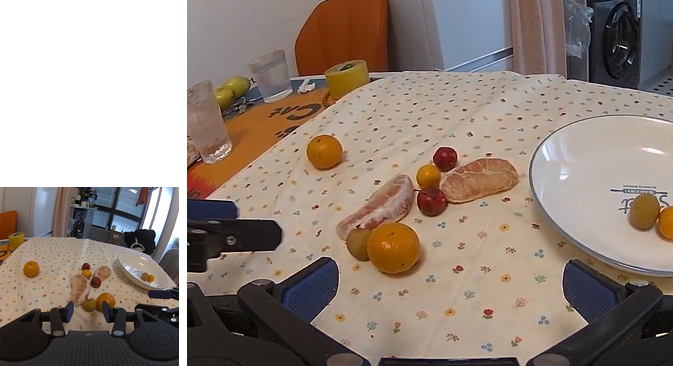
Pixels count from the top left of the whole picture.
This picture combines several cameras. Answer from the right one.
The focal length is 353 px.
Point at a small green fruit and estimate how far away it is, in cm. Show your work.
Pixel: (358, 243)
Endpoints: (355, 259), (358, 228)
Size in the image = √((358 − 355)² + (259 − 228)²) = 31 px
Real size ≈ 2.5 cm
Depth = focal length × real size / size in the image = 353 × 2.5 / 31 = 28.5 cm
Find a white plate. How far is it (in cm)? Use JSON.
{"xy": [581, 158], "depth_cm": 32.0}
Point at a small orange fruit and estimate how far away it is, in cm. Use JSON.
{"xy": [672, 223], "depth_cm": 22.7}
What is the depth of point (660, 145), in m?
0.309
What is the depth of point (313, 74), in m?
1.291
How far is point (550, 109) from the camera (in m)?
0.452
